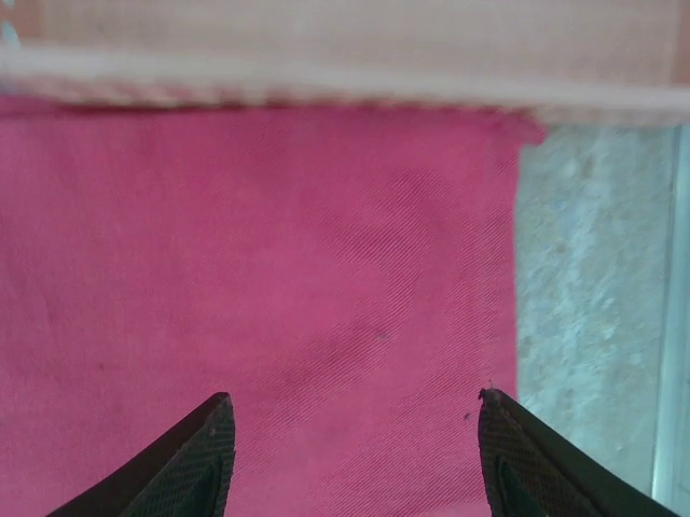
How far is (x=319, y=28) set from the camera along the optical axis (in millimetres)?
166

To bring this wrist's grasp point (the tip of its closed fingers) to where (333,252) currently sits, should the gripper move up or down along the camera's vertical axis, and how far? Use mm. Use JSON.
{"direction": "up", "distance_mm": 38}

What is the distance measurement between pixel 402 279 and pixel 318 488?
0.349ft

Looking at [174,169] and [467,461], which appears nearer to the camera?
[174,169]

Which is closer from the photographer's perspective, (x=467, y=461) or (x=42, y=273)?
(x=42, y=273)

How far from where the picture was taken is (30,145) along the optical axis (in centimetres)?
15.4

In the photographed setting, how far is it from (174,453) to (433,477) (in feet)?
0.583

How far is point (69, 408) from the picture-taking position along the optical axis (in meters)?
0.170

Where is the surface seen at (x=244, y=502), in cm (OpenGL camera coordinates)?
(-4.8, -11.1, -19.2)

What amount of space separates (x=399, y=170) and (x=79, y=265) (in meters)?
0.134

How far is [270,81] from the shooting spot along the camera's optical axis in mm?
163

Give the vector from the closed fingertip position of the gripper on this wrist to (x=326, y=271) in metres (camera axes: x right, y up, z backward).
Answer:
(-0.012, 0.030, -0.088)

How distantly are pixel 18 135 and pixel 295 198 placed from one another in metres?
0.103

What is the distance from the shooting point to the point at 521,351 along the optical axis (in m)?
0.208

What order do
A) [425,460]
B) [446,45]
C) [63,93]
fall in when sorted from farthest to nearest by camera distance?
[425,460], [446,45], [63,93]

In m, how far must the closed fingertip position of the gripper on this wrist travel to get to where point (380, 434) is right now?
0.117

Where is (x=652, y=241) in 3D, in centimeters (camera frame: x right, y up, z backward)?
(15.4, 0.9, -21.4)

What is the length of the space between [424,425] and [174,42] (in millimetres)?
197

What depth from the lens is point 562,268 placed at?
20.6cm

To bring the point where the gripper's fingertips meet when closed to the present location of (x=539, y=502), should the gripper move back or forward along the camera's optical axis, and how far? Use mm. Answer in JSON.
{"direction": "back", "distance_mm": 28}

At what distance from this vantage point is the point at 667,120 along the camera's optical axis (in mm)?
202

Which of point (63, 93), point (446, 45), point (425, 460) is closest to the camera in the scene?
point (63, 93)

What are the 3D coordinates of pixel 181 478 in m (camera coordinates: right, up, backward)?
(-0.027, -0.035, -0.067)

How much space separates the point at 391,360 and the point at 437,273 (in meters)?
0.045

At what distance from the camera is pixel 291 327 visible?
0.184 m

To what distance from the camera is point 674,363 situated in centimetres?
22.8

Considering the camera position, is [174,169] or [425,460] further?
[425,460]
